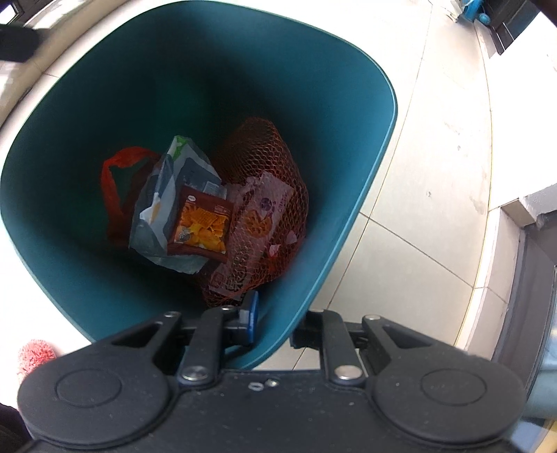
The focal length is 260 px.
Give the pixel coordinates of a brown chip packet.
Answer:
(202, 223)

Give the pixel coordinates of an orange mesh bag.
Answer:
[275,157]

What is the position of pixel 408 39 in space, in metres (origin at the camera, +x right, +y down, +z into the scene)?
(0.416, -0.621, 0.541)

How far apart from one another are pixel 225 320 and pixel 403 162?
46.7 centimetres

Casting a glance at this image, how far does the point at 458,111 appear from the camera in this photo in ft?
1.610

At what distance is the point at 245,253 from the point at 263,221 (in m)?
0.043

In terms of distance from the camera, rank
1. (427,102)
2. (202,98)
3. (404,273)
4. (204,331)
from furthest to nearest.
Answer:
1. (427,102)
2. (404,273)
3. (202,98)
4. (204,331)

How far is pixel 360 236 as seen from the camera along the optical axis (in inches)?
15.83

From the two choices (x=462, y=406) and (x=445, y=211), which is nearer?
(x=462, y=406)

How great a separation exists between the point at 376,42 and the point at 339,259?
2.012 ft

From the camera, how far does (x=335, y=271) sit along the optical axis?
1.274 feet

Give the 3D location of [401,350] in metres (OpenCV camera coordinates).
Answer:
(0.038, 0.032, 0.065)

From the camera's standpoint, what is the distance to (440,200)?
0.430 metres

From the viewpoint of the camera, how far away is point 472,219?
0.430 meters

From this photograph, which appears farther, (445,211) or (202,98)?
(445,211)

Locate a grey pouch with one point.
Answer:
[164,195]

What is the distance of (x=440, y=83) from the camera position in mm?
507

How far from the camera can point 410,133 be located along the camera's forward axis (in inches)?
17.88

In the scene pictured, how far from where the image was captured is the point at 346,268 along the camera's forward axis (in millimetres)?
390

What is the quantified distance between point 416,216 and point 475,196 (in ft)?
0.648
